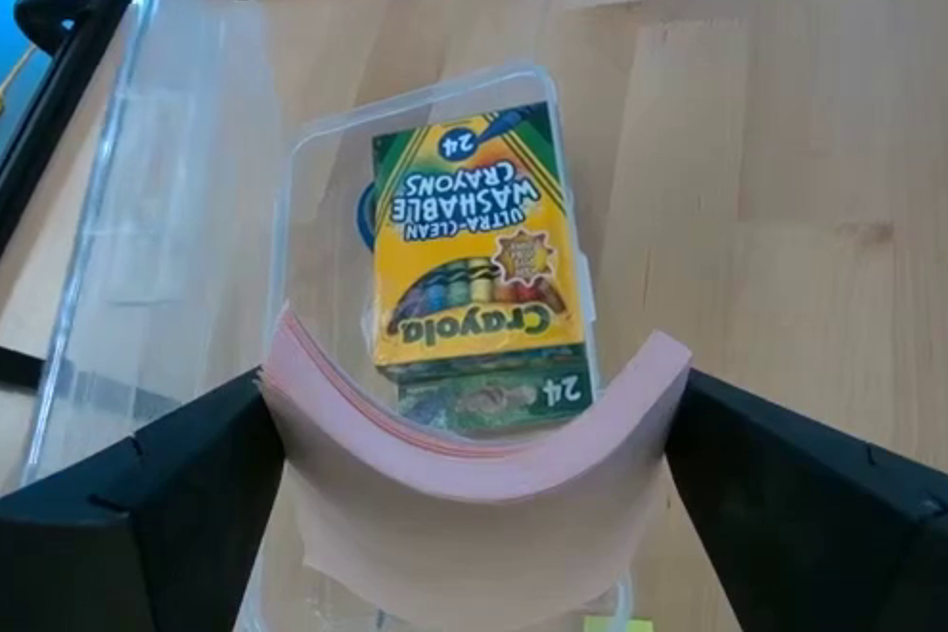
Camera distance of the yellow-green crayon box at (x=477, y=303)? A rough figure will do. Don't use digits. twenty-one centimetres
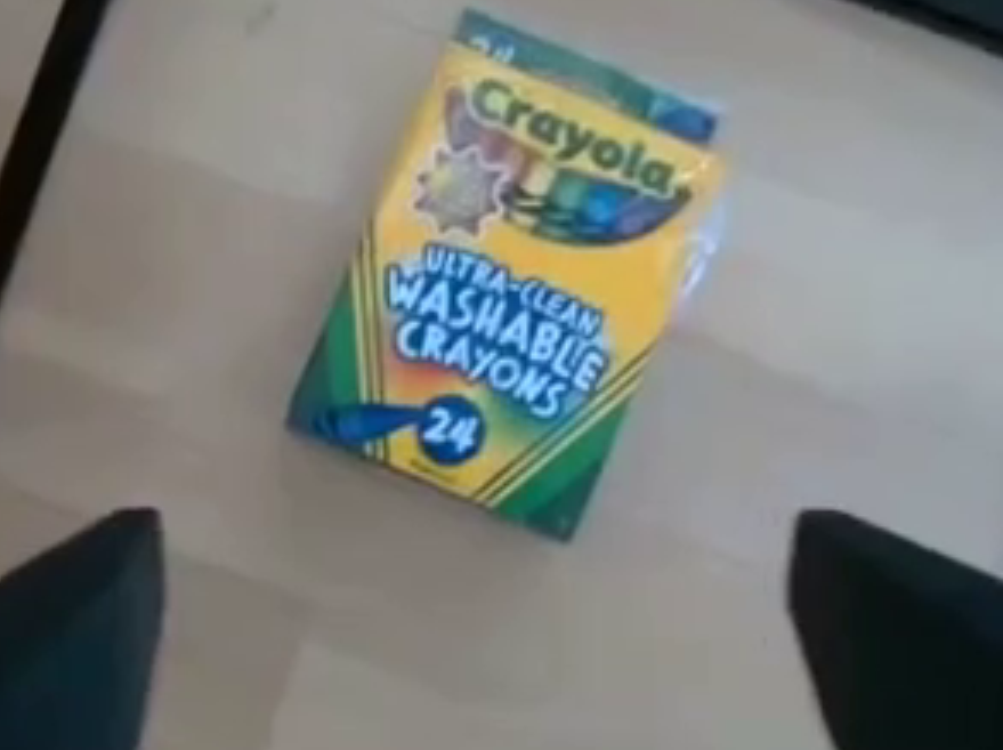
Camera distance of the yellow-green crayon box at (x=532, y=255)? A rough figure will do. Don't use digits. twenty-six centimetres
